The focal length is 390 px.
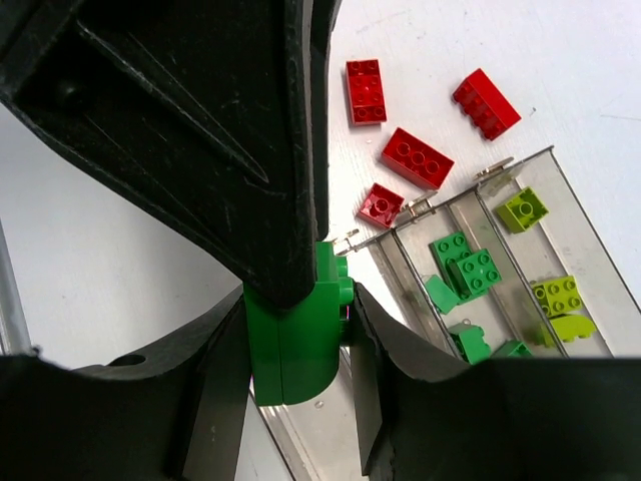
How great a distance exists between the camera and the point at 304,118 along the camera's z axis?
0.296 ft

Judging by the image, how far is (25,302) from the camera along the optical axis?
1.151 ft

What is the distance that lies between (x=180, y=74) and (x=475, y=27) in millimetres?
424

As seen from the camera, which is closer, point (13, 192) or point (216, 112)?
point (216, 112)

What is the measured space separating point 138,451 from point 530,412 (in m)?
0.052

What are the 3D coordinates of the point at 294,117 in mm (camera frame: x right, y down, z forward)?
(-6, -29, 89)

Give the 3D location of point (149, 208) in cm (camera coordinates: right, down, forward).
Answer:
(-4.1, -0.9, 9.4)

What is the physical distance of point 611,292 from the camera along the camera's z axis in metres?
0.344

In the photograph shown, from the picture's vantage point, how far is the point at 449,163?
37.3cm

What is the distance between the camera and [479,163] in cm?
39.4

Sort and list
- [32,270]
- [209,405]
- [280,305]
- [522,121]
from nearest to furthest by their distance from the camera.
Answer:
[209,405] < [280,305] < [32,270] < [522,121]

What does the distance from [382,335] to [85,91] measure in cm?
8.7

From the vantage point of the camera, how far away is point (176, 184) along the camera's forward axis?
0.096 meters

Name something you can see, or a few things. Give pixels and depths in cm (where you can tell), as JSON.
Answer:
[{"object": "clear tray", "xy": [326, 430]}, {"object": "green brick", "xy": [295, 345], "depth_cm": 12.3}]

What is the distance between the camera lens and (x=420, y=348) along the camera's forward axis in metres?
0.085

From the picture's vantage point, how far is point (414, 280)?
1.047ft

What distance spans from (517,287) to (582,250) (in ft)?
0.260
